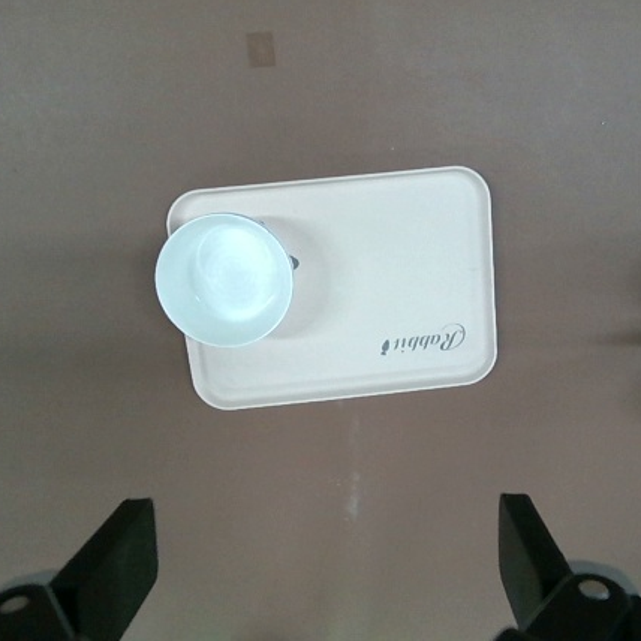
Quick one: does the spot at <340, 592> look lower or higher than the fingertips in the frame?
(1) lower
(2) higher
1
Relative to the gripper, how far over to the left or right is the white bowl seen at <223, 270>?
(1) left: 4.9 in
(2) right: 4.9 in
1
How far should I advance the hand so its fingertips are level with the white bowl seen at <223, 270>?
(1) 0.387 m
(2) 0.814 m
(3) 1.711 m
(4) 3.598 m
1
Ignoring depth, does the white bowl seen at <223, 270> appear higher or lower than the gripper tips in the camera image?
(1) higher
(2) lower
1
